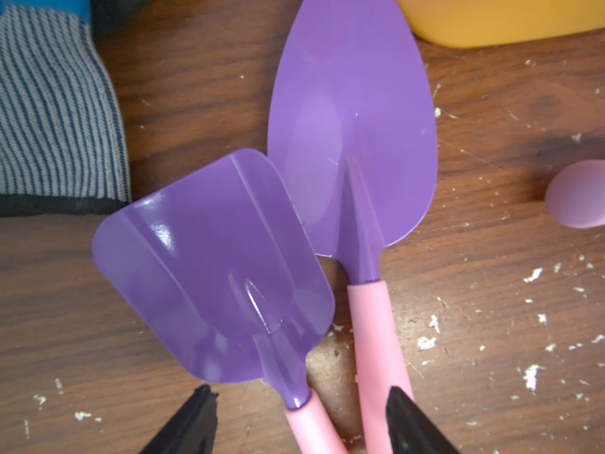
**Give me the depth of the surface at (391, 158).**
Roughly 0.110 metres.

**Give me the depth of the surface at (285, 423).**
Roughly 0.123 metres.

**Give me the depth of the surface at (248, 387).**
Roughly 0.119 metres.

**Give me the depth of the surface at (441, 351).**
Roughly 0.132 metres.

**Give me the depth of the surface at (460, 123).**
Roughly 0.121 metres.

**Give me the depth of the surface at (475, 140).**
Roughly 0.123 metres.

